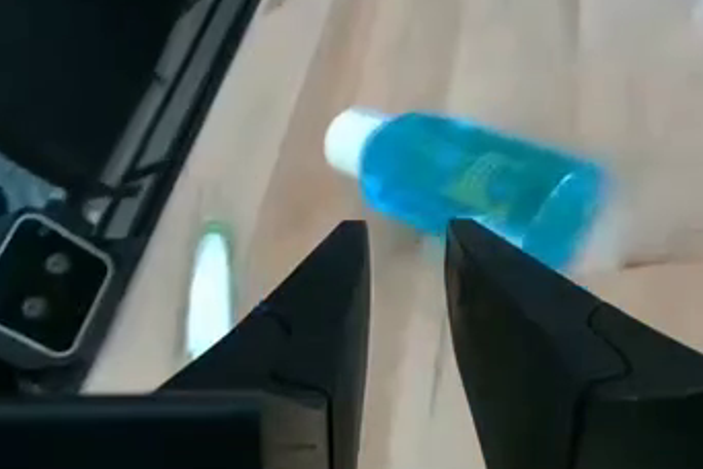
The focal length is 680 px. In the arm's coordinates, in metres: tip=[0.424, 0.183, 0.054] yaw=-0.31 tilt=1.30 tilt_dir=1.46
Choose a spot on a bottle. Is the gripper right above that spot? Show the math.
Bottle: pixel (442, 169)
Going straight down, the gripper lands at: (581, 415)
Offset right in the picture ≈ -0.012 m
Offset up in the picture ≈ 0.062 m
Picture right, in the arm's axes = (cos(yaw), sin(yaw)) = (cos(-0.31), sin(-0.31)) = (0.952, -0.305)
Picture up, in the arm's axes = (-sin(yaw), cos(yaw)) = (0.305, 0.952)
Move = offset right × picture right + offset up × picture up = -0.012 × (0.952, -0.305) + 0.062 × (0.305, 0.952) = (0.007, 0.063) m
New position = tip + move = (0.424, 0.183) + (0.007, 0.063) = (0.431, 0.246) m
Length of the move = √(0.007² + 0.063²) = 0.063 m
Lined up (within 0.02 m)? 0.063 ≥ 0.02, so no
